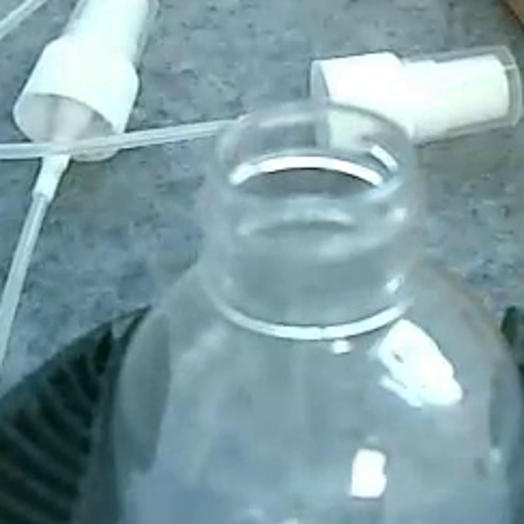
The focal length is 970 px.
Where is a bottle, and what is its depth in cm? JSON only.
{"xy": [323, 449], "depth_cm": 10.1}
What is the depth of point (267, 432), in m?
0.102
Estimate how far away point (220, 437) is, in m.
0.103
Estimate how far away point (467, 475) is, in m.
0.100
